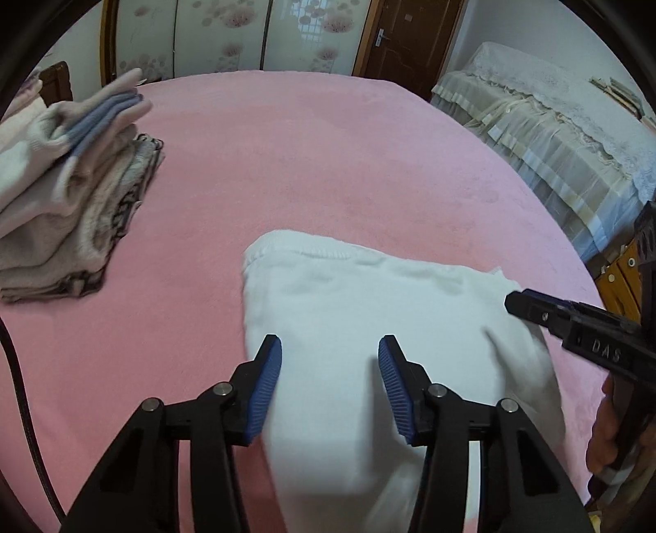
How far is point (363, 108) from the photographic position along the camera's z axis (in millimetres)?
564

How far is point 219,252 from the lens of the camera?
0.212 m

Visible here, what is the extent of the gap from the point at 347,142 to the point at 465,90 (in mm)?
1455

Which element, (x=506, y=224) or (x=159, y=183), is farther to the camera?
(x=506, y=224)

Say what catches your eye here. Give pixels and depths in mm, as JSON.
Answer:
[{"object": "folded white garment", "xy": [381, 328], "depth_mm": 165}]

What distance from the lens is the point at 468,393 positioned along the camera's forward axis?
14.5 cm

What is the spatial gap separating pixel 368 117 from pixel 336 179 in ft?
1.133

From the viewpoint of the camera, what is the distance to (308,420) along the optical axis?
0.115 m

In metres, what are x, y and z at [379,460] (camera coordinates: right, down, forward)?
(0.028, 0.095, 0.105)

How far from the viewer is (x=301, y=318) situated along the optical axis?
0.506 feet

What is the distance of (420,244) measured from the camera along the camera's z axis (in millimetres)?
257

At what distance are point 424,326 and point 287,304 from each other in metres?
0.101

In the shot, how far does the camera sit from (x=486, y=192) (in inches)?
14.89

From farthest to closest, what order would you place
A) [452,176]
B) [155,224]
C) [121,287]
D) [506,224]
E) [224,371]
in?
[452,176] > [506,224] > [155,224] > [121,287] > [224,371]

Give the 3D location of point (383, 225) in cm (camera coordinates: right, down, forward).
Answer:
(6.3, -5.8, 26.5)

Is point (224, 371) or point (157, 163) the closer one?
point (224, 371)

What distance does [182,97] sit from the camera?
548 millimetres

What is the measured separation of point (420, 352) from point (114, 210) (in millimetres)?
320
